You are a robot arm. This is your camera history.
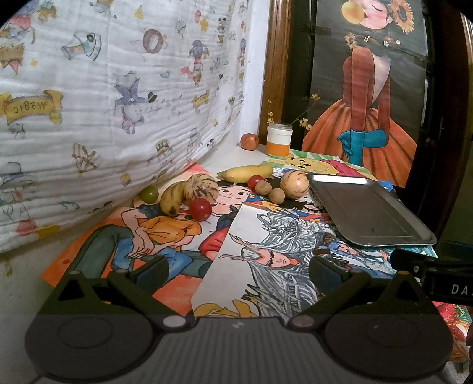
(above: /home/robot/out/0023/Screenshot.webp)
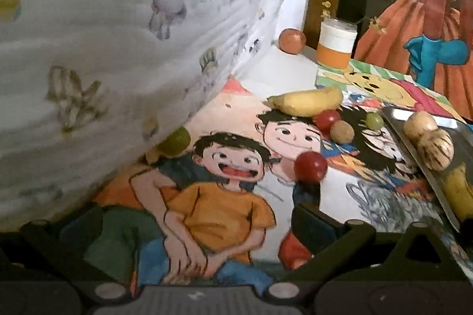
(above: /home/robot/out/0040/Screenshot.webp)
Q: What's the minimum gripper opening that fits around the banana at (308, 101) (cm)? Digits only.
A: 4
